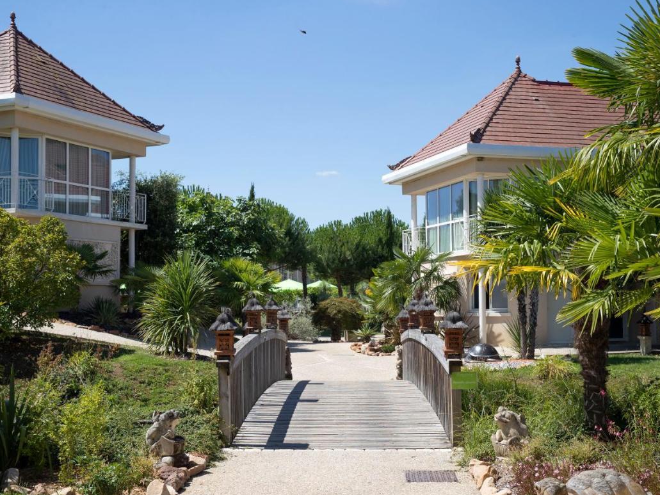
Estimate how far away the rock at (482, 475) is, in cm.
846.9
